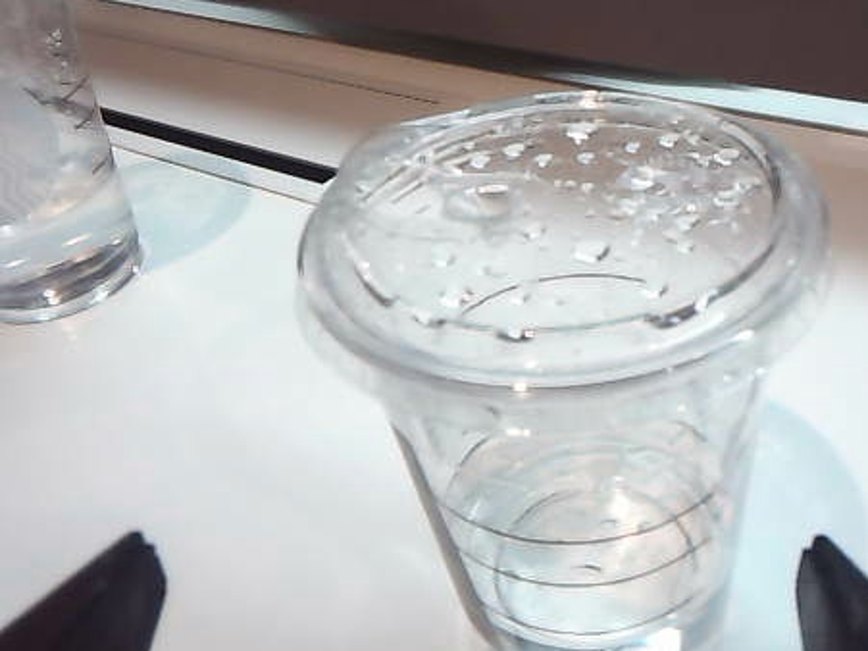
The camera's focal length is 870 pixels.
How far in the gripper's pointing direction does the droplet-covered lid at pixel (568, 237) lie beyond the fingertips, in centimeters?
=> Roughly 6.9 centimeters.
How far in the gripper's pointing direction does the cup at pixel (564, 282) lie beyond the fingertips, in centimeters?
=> Roughly 5.8 centimeters.
